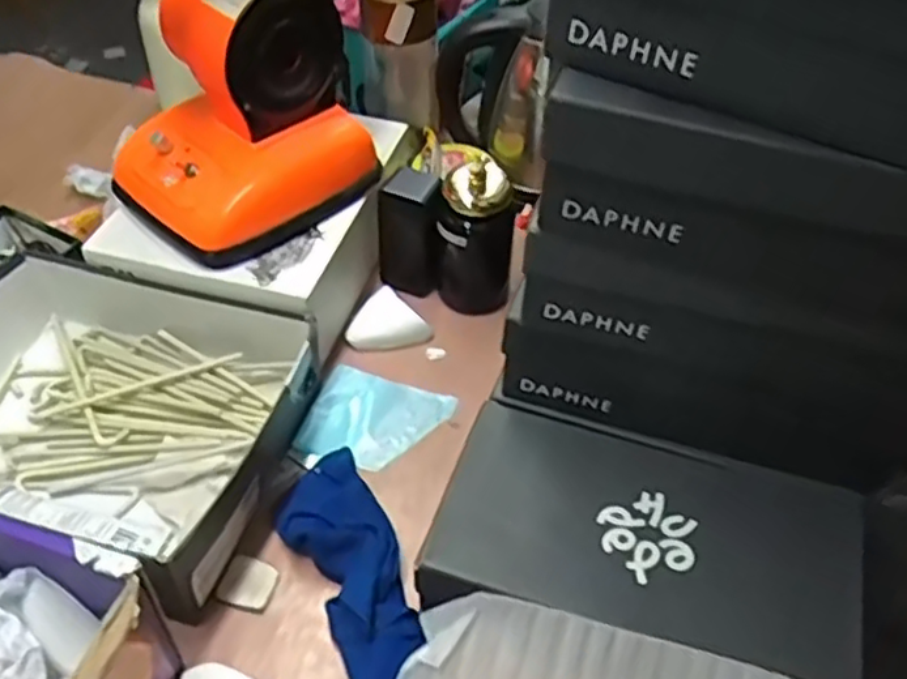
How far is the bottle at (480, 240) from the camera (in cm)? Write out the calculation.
Opposite edges: (479, 149), (464, 314)
Physical size ≈ 16.5 cm
Size in the image = sqrt((479 - 464)^2 + (314 - 149)^2) = 166 px
Focal length ≈ 820 px
Depth = focal length * physical size / size in the image = 820 * 16.5 / 166 = 81.5 cm
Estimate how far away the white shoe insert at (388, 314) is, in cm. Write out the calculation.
Opposite edges: (375, 291), (428, 341)
Physical size ≈ 7.4 cm
Size in the image = sqrt((428 - 375)^2 + (341 - 291)^2) = 73 px
Depth = focal length * physical size / size in the image = 820 * 7.4 / 73 = 83.1 cm
